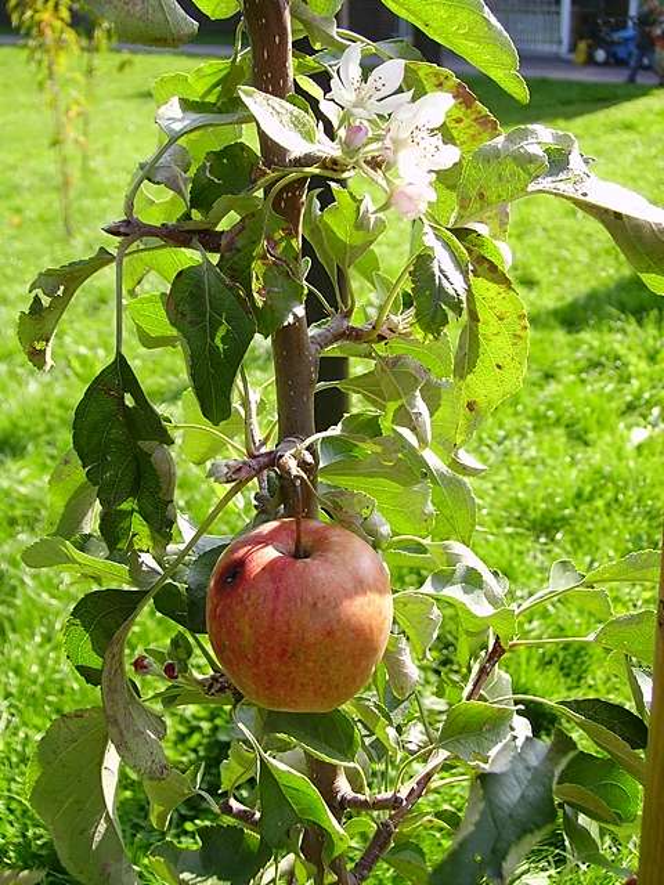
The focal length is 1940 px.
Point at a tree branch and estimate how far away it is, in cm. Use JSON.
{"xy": [179, 234], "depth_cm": 78.0}
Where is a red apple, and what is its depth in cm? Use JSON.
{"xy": [299, 616], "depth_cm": 74.8}
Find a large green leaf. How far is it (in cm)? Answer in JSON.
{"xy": [489, 346], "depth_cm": 81.3}
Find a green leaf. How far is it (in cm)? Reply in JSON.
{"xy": [125, 450], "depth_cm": 78.5}
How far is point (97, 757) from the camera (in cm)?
87.5
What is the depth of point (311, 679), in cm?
75.7
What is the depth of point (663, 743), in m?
0.756
